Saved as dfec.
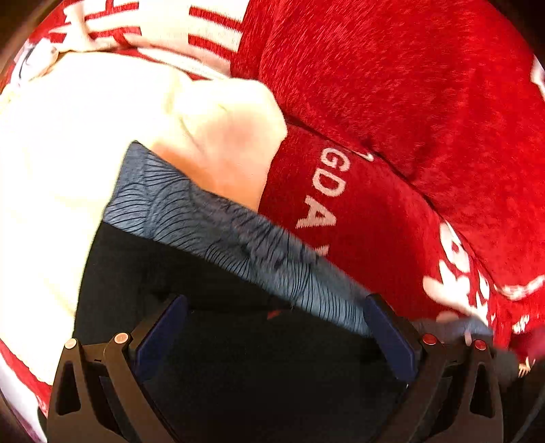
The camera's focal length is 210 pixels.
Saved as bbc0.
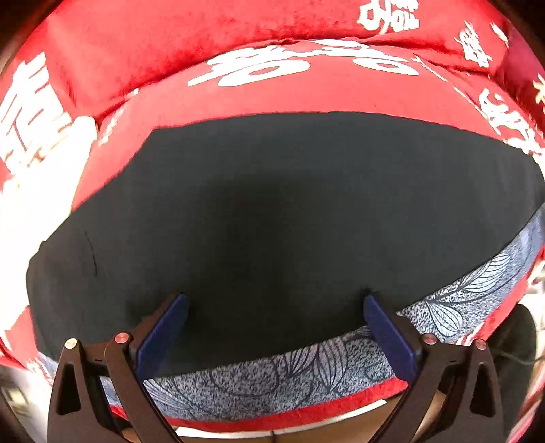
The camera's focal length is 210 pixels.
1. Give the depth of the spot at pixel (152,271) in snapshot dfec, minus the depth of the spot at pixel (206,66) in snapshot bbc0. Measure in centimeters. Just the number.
-14.3
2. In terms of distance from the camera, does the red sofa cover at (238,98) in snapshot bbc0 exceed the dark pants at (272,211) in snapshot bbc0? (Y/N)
Y.
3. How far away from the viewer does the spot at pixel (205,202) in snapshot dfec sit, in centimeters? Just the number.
12.8
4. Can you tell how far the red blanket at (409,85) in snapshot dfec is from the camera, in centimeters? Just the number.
10.7
